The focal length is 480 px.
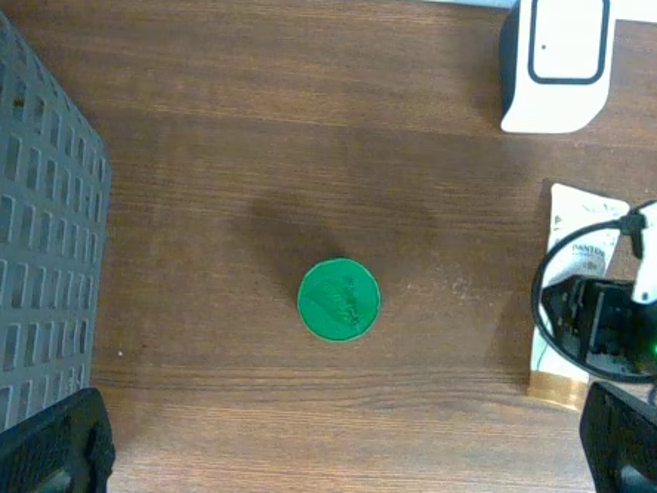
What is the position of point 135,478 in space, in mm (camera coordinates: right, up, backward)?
(-173, -209, -439)

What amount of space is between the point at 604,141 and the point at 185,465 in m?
0.525

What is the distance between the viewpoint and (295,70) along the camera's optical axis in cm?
49.8

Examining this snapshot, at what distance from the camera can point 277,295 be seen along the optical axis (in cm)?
46.4

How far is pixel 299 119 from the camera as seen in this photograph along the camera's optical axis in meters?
0.491

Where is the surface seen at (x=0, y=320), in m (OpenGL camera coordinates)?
(-0.184, -0.042, -0.276)

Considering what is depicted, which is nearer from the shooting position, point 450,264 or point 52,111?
point 52,111

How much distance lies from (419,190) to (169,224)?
0.816 ft

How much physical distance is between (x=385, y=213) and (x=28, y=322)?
30.8cm

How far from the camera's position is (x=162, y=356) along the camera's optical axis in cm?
45.5

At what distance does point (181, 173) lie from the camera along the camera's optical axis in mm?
481

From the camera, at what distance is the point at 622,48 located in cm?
50.7

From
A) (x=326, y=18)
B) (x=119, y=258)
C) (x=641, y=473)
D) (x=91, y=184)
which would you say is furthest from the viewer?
(x=326, y=18)

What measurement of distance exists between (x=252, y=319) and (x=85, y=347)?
0.470 ft

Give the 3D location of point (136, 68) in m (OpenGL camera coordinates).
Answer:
(-0.195, 0.182, -0.496)

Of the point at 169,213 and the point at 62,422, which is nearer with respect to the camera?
the point at 62,422

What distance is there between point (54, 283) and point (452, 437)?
0.359 m

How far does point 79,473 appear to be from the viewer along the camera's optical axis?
8.8 centimetres

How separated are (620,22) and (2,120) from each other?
23.06 inches

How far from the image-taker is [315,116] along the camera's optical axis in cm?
49.1

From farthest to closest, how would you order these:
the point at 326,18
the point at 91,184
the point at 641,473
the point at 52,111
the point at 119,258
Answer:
1. the point at 326,18
2. the point at 119,258
3. the point at 91,184
4. the point at 52,111
5. the point at 641,473

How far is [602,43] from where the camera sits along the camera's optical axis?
42.2 centimetres

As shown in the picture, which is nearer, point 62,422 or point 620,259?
point 62,422
